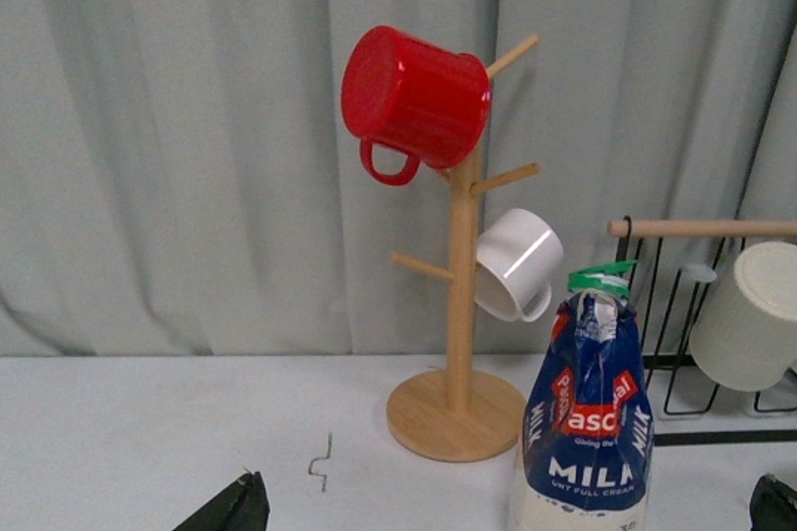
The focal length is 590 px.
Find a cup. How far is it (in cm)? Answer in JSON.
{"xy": [416, 97], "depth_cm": 34.4}
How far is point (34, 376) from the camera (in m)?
0.59
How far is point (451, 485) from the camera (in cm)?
46.6
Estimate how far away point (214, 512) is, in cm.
8.6
